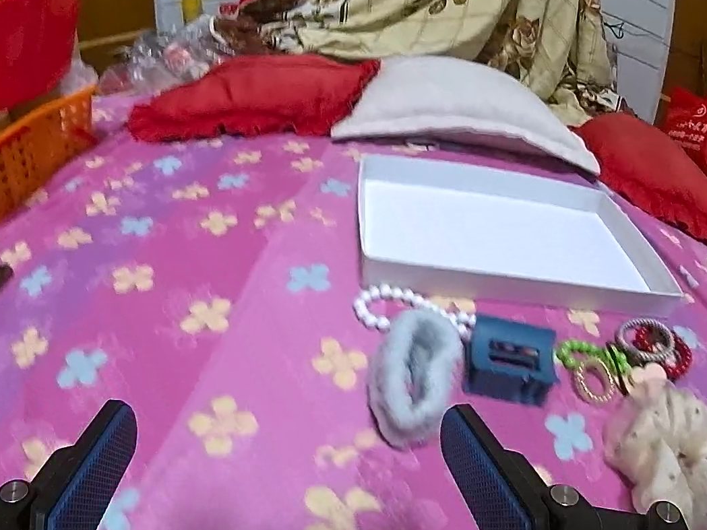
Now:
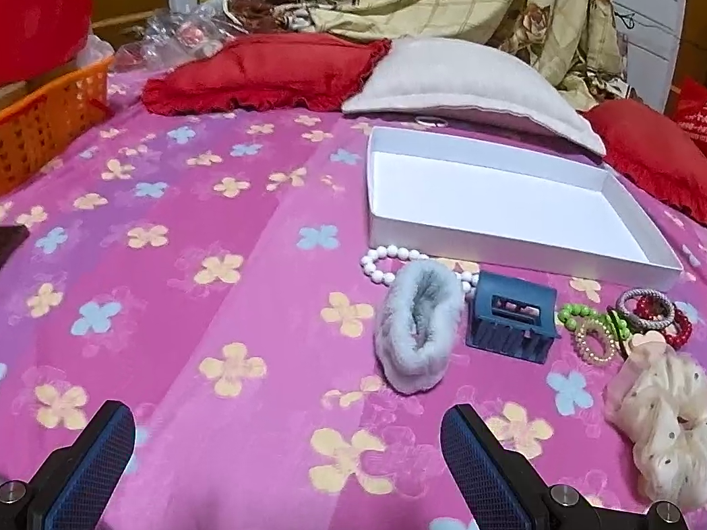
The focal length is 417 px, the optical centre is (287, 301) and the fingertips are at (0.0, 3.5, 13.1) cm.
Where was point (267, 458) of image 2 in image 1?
[261, 517]
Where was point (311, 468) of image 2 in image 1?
[305, 528]
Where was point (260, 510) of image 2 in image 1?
out of view
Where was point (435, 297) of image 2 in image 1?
[430, 347]
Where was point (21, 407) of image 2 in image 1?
[10, 462]
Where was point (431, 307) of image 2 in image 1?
[427, 357]
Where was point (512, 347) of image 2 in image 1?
[510, 391]
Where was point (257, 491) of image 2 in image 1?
out of view
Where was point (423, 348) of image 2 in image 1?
[419, 406]
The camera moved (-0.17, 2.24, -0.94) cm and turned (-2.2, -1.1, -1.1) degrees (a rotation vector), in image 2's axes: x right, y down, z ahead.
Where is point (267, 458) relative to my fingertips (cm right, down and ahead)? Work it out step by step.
Same point in image 1: (261, 517)
Lens distortion: too large to triangulate
Estimated depth ≈ 20.9 cm
Right of the camera ≈ -1.0 cm
Down from the camera ≈ 8.3 cm
Offset = (right, down, depth) - fingertips = (-1.0, 8.3, 20.9) - (0.0, 3.5, 13.1) = (-1.0, 4.8, 7.8) cm
Between the fingers? no
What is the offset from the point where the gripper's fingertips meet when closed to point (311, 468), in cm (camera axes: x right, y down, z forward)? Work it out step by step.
Same point in image 1: (305, 528)
Lens distortion: too large to triangulate
Estimated depth ≈ 20.5 cm
Right of the camera ≈ 1.2 cm
Down from the camera ≈ 8.7 cm
Offset = (right, down, depth) - fingertips = (1.2, 8.7, 20.5) - (0.0, 3.5, 13.1) = (1.2, 5.2, 7.4) cm
Between the fingers? no
